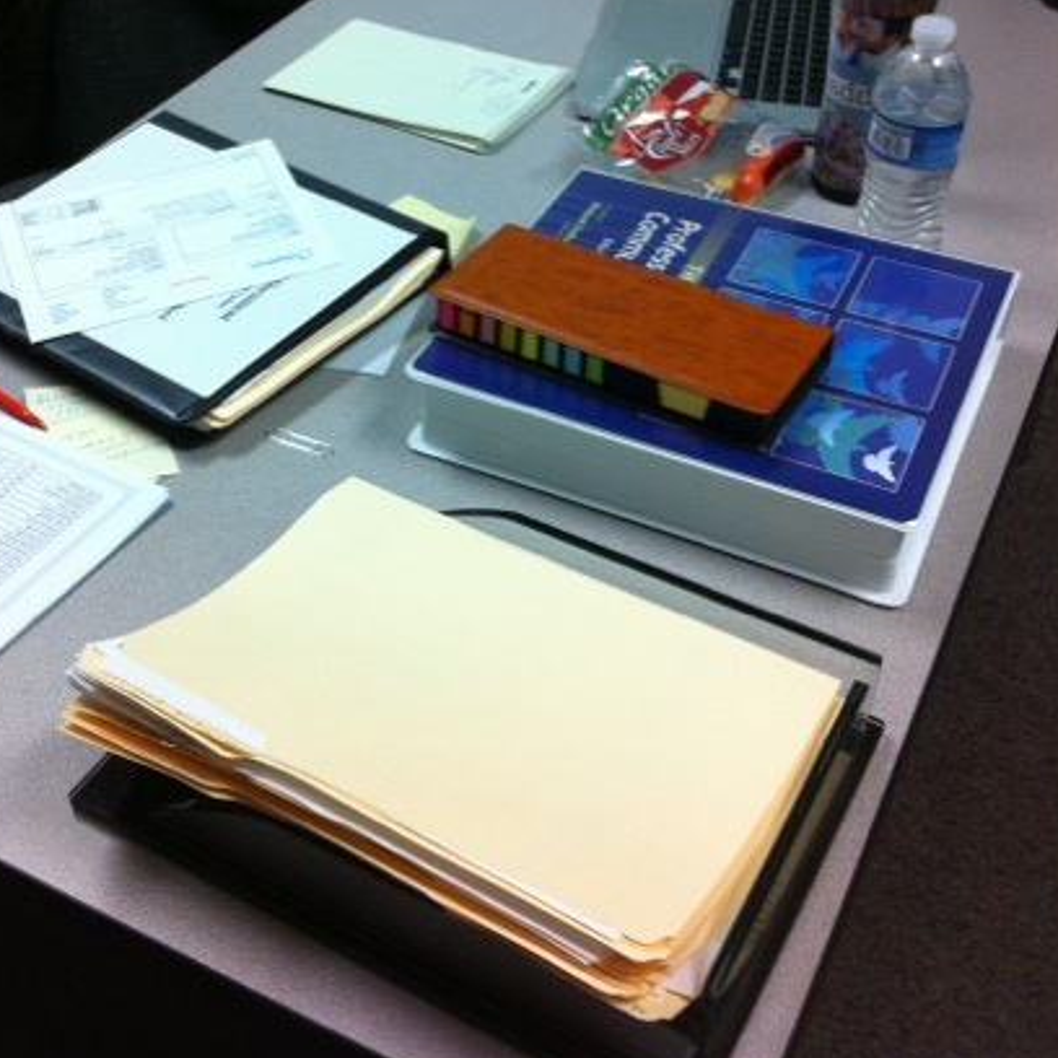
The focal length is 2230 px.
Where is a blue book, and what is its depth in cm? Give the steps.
Pixel: (825, 444)
Edge pixels: (411, 372), (976, 398)
Size in the image = sqrt((976 - 411)^2 + (398 - 372)^2) = 566 px
Actual size: about 30.1 cm
Distance from the camera = focal length * actual size / size in the image = 2230 * 30.1 / 566 = 118.6 cm
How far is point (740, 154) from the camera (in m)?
1.45
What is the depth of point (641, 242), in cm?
129.9
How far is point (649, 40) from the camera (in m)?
1.59
